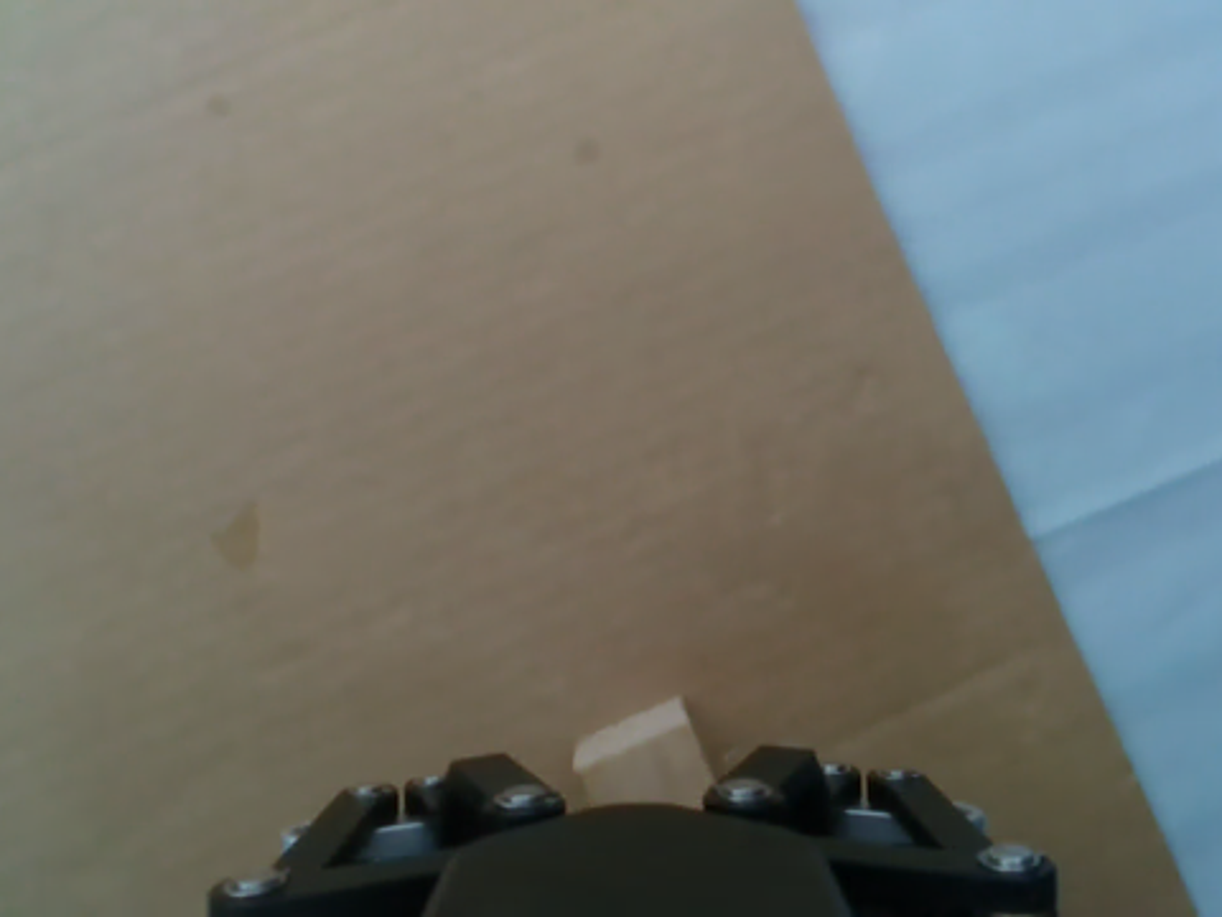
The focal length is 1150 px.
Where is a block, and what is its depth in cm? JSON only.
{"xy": [637, 747], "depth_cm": 26.9}
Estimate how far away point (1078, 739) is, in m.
0.300
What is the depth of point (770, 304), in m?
0.299
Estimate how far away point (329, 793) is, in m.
0.289
